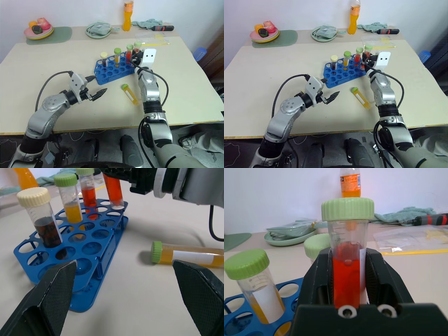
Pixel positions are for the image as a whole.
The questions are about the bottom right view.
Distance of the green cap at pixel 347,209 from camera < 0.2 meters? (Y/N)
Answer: Y
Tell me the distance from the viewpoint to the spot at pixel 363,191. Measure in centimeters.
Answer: I'd estimate 51.8 centimeters.
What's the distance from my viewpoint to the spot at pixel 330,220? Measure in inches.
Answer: Somewhere near 3.1 inches.
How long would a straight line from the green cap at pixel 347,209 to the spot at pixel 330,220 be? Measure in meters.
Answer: 0.012 meters or so.
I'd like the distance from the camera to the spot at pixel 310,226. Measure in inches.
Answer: Roughly 17.5 inches from the viewpoint.
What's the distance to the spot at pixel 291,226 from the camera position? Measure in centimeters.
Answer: Looks like 44.5 centimeters.
